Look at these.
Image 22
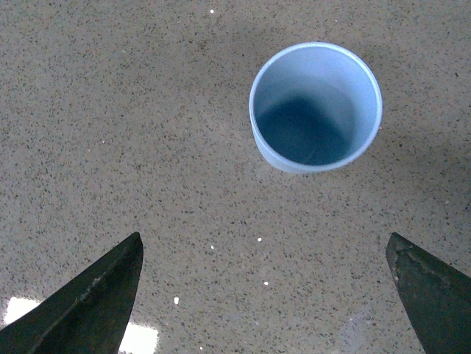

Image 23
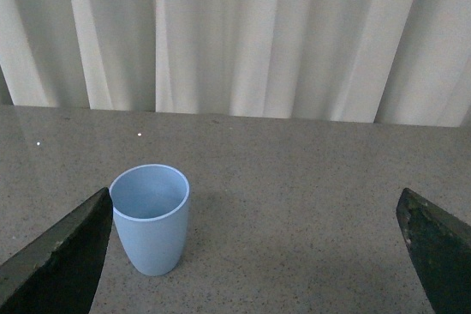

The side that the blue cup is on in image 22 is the right.
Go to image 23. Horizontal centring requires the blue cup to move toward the right.
